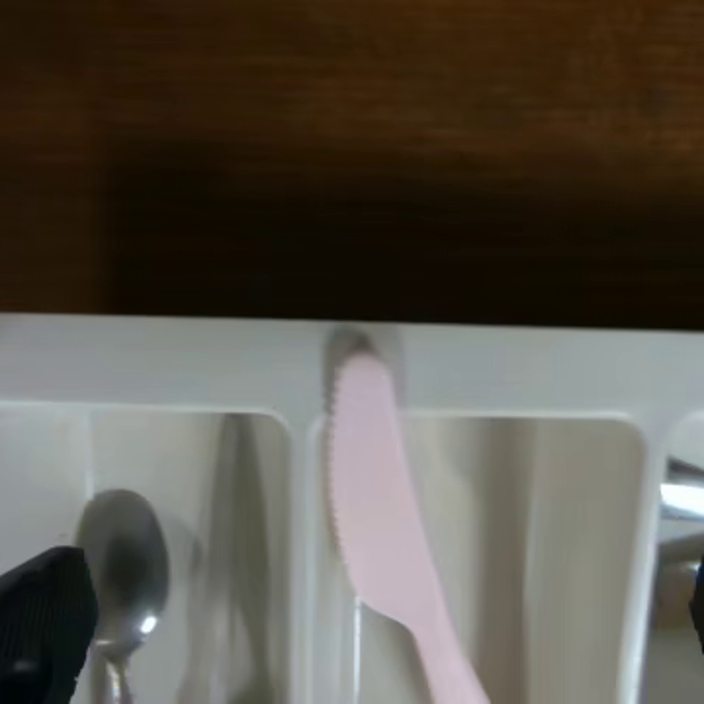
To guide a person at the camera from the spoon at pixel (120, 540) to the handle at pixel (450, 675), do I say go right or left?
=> Right
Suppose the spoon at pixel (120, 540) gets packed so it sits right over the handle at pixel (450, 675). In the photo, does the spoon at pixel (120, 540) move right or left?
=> Right
